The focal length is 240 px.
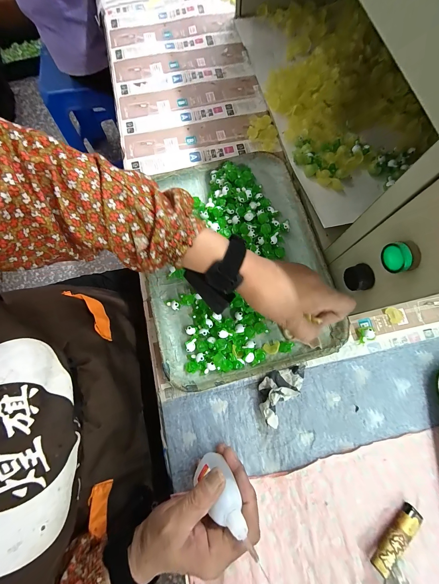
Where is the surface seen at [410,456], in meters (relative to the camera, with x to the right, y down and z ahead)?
(0.246, 0.212, 0.303)

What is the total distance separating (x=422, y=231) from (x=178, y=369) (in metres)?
0.304

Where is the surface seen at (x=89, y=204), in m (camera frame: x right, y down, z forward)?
(-0.125, -0.085, 0.226)

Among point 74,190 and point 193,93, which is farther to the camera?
point 193,93

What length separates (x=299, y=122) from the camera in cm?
42.1

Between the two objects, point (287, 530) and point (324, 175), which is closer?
point (287, 530)

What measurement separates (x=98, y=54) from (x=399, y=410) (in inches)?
47.15

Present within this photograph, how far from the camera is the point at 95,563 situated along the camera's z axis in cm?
25.0

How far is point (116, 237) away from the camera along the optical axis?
0.785 ft

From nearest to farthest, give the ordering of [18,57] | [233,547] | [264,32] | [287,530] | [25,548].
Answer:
[25,548] → [233,547] → [287,530] → [264,32] → [18,57]

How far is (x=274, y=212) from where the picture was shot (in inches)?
15.00

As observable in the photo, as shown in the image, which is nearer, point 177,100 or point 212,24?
point 177,100

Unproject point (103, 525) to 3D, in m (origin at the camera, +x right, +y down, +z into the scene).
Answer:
(-0.152, 0.308, 0.309)

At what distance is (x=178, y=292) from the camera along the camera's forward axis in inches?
14.05

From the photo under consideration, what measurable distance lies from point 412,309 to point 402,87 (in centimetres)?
38.6

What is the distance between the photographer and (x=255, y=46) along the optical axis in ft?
1.647

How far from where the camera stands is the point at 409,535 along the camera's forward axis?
274 mm

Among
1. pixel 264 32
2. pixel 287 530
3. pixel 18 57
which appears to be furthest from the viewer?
pixel 18 57

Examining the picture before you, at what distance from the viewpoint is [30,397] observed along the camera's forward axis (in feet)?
0.668

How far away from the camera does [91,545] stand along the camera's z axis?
0.928 ft

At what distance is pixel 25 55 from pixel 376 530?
2.749 meters

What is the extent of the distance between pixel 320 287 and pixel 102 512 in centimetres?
40.1

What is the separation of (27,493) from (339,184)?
0.513 m
